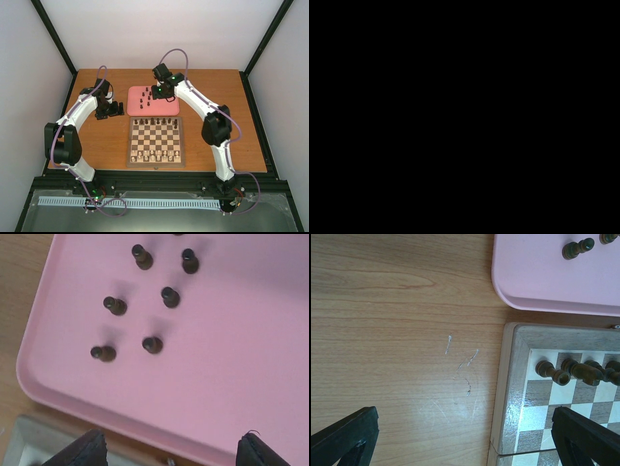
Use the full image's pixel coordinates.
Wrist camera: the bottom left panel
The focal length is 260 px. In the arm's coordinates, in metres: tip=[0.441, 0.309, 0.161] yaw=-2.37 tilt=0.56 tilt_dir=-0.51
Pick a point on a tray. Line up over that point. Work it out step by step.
Tray: pixel (278, 326)
Going straight down, the gripper lands at: (202, 405)
Gap right in the image ≈ 0.064 m
Gap up in the image ≈ 0.067 m
Image right, in the arm's axes = (cos(yaw), sin(yaw)) = (cos(-2.37), sin(-2.37)) = (-0.717, -0.697)
Image up, in the arm's axes = (-sin(yaw), cos(yaw)) = (0.697, -0.717)
Move = gap right · image right + gap up · image up = 0.064 · (-0.717, -0.697) + 0.067 · (0.697, -0.717) = (0.001, -0.093) m
Goal = tip + move = (0.441, 0.309) + (0.001, -0.093) = (0.442, 0.216) m
Distance to move = √(0.001² + (-0.093)²) = 0.093 m
Lined up already (within 0.02 m)? 0.093 ≥ 0.02, so no
